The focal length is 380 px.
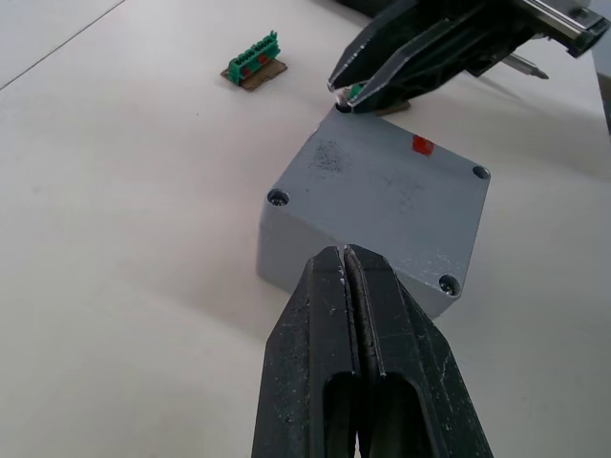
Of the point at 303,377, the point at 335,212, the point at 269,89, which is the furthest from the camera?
the point at 269,89

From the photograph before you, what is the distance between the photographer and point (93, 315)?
0.145m

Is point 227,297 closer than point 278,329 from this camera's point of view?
No

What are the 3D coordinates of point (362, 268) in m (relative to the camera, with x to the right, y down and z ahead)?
(0.011, 0.008, 0.076)

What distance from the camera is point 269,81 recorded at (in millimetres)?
249

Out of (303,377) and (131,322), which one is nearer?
(303,377)

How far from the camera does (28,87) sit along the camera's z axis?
0.682 ft

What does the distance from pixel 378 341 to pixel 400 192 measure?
0.094 meters

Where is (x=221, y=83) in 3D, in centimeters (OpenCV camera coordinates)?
(-5.4, -9.3, 24.1)

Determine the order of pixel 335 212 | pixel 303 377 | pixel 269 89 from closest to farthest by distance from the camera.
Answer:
1. pixel 303 377
2. pixel 335 212
3. pixel 269 89

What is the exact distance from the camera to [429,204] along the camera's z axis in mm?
145

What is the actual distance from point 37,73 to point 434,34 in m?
0.217

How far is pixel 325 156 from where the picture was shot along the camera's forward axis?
148 mm

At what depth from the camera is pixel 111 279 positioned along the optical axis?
15.4 cm

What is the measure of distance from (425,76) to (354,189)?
6.4cm

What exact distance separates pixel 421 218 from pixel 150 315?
11.2 centimetres

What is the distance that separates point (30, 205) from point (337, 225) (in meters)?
0.140

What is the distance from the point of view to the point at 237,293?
0.529ft

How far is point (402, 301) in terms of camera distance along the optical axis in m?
0.068

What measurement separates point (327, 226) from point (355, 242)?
0.011 meters

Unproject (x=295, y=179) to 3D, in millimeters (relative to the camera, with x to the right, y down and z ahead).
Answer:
(-4, -18, 138)

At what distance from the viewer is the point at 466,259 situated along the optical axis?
5.24 inches

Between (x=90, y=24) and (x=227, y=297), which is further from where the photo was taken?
(x=90, y=24)
